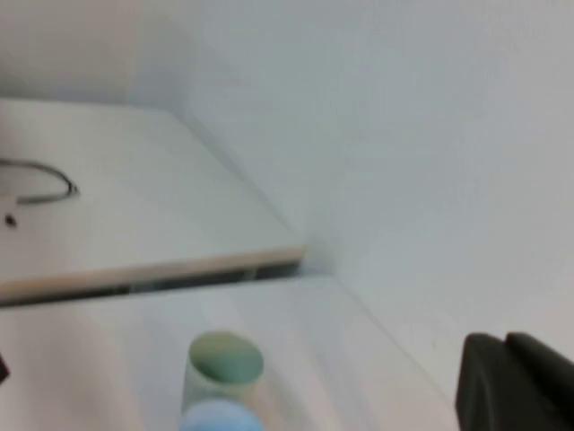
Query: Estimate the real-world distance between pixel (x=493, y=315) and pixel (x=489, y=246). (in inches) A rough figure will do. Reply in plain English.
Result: I get 3 inches.
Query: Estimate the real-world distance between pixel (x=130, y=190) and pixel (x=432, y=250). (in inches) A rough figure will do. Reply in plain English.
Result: I get 21 inches.
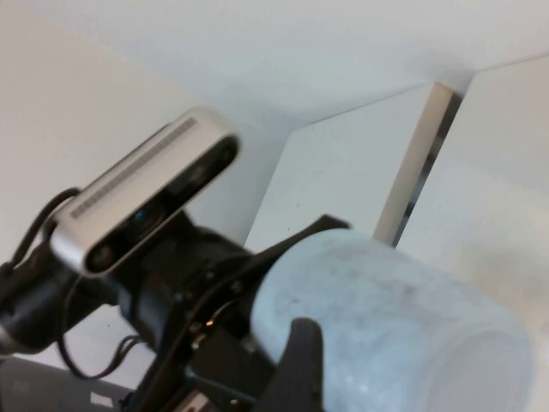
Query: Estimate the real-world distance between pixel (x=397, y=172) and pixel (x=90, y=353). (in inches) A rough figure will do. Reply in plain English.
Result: I get 37 inches.
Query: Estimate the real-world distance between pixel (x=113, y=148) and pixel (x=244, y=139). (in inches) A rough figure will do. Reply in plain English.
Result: I get 14 inches.
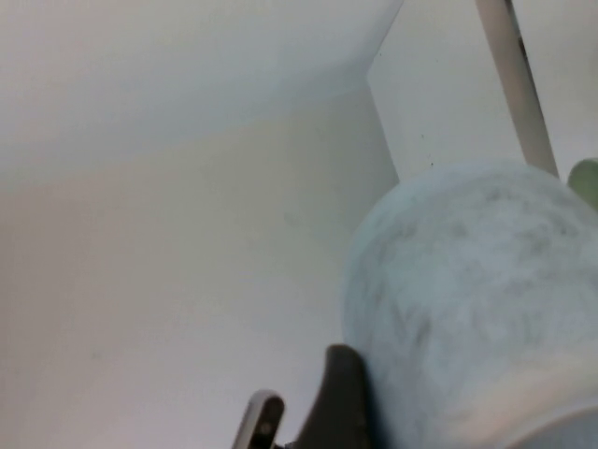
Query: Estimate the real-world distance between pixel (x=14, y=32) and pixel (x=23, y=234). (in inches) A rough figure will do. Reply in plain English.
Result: I get 25 inches.
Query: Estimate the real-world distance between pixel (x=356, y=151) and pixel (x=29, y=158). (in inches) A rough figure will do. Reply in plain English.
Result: I get 28 inches.
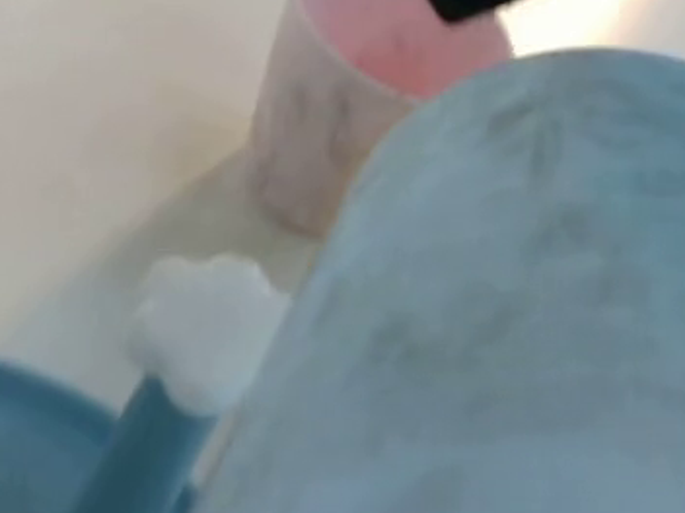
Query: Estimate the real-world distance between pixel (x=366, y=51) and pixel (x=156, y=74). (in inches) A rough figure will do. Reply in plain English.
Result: I get 5 inches.
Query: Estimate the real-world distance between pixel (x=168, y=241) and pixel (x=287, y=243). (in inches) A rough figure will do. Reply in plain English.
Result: I get 2 inches.
